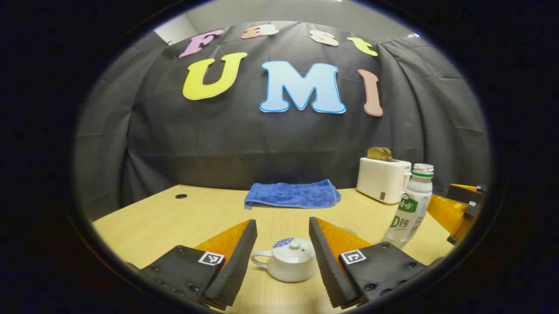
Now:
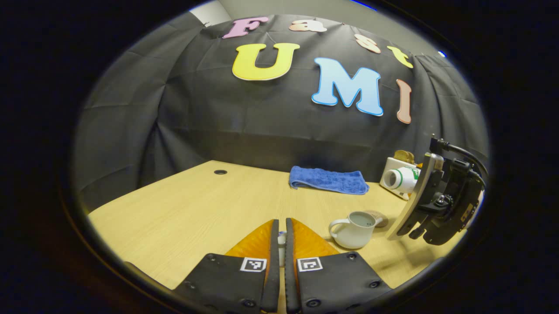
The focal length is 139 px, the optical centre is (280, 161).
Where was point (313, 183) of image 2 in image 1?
[269, 201]
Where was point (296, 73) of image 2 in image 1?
[244, 83]
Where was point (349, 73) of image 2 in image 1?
[301, 73]
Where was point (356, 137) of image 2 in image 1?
[317, 141]
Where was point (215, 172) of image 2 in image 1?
[176, 196]
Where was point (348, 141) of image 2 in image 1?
[308, 148]
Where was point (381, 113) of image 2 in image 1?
[343, 110]
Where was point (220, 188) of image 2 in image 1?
[175, 213]
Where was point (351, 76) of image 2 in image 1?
[303, 76]
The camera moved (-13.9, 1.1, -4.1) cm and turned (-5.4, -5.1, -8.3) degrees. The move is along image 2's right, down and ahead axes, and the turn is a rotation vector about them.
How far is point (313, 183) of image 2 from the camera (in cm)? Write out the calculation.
Same point in image 1: (269, 201)
Lens distortion: too large to triangulate
Depth ≈ 51.3 cm
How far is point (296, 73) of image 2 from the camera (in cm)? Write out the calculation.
Same point in image 1: (244, 83)
Lens distortion: too large to triangulate
Depth ≈ 55.4 cm
